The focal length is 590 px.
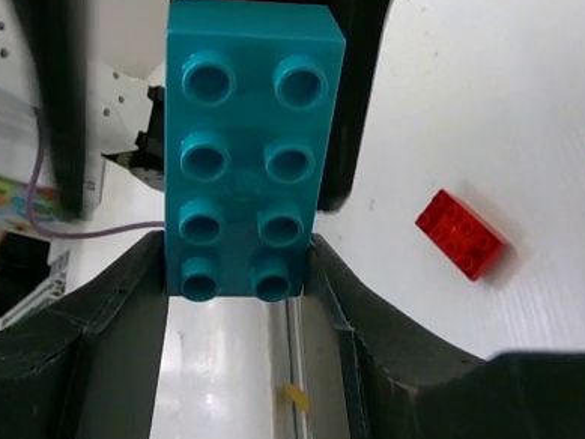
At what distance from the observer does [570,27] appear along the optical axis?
0.39 metres

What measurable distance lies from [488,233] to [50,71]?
12.63 inches

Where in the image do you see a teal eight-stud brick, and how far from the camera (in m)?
(248, 173), 0.114 m

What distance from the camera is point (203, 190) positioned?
11.6 cm

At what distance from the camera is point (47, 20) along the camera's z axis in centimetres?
10.1

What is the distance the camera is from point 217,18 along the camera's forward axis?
0.336 feet

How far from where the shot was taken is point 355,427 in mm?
64

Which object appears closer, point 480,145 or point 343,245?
point 480,145

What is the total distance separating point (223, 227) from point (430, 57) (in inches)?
15.91

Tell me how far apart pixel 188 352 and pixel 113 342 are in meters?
0.56

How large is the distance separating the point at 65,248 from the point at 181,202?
38.27 inches

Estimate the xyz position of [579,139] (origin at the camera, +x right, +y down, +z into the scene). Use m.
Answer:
(0.174, -0.049, 0.365)

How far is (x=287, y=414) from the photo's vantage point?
1.614ft

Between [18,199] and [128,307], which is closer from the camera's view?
[128,307]

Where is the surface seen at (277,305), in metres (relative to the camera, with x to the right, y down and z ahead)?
(-0.014, 0.077, 0.539)

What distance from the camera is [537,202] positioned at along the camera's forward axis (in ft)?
1.23

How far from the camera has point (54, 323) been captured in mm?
86

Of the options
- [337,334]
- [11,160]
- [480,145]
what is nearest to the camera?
[337,334]
